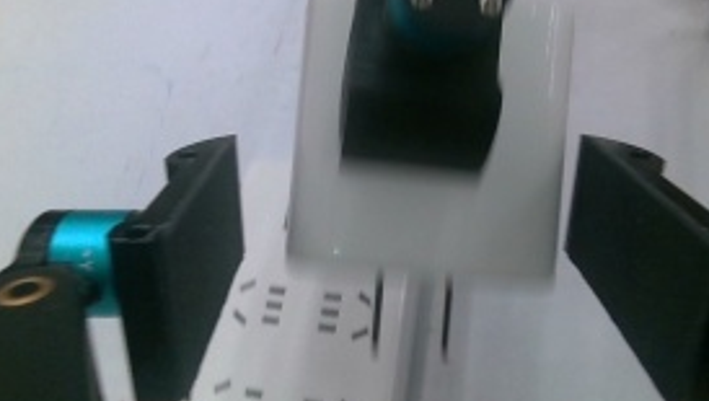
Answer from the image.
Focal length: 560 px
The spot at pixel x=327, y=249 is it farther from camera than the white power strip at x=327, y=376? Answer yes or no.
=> No.
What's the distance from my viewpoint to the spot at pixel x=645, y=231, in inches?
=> Roughly 3.5 inches.
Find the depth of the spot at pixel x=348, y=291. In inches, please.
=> That's 9.4 inches.
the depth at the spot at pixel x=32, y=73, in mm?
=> About 401 millimetres.
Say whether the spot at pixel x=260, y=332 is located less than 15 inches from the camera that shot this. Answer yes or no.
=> Yes.
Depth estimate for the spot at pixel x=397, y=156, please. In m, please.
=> Close to 0.120 metres.
